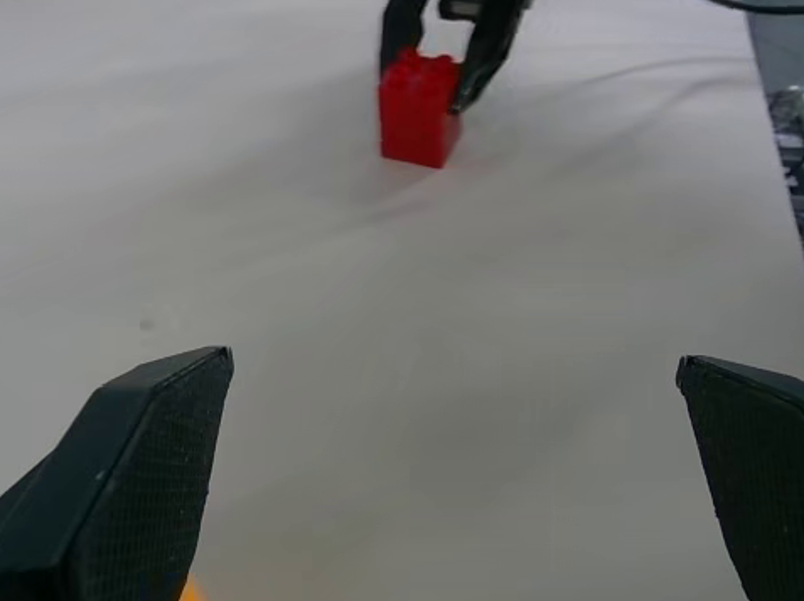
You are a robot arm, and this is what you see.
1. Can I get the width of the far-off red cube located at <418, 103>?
Maybe 1.3 inches.
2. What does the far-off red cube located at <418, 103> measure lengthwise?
2.1 inches, roughly.
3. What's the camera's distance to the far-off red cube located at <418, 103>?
Somewhere near 12.0 inches.
